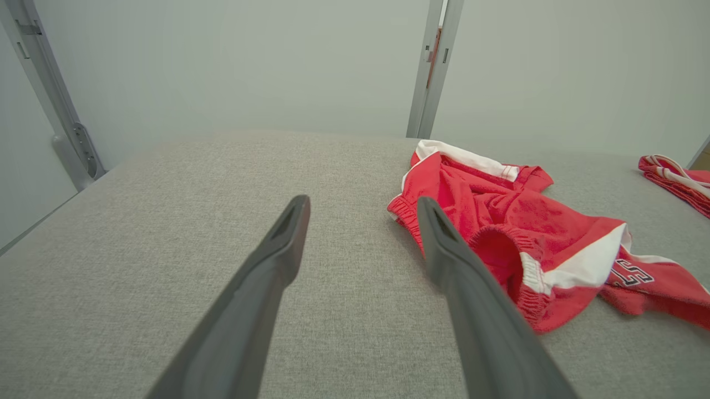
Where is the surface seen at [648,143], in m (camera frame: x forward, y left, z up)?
(0.829, -0.953, 0.150)

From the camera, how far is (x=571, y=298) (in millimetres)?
191

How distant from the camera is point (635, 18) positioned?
64.1 cm

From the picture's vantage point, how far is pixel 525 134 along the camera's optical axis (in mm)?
817

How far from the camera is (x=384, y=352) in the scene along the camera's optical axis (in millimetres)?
183

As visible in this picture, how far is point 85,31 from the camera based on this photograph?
64.9cm

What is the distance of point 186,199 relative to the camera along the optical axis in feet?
0.965

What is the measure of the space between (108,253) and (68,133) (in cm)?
83.8

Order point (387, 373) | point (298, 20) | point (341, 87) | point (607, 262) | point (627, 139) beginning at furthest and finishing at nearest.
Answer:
point (627, 139) → point (341, 87) → point (298, 20) → point (607, 262) → point (387, 373)

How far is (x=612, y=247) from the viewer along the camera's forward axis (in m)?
0.221

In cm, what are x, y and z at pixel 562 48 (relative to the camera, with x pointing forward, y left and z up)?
(68.5, -54.2, 37.1)

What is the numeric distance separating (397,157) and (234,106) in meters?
0.576

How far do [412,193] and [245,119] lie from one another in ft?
2.222

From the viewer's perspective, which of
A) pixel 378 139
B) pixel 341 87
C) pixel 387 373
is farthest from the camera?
pixel 341 87

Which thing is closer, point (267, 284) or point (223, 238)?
point (267, 284)

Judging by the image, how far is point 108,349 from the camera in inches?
6.59

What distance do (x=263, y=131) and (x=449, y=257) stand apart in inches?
18.10

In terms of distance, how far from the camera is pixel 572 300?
0.191m

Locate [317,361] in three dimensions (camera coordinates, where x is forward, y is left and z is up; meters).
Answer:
(0.176, 0.025, -0.114)

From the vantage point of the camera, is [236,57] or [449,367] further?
[236,57]

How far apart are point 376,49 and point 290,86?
9.79 inches

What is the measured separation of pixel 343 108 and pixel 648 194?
2.161 ft
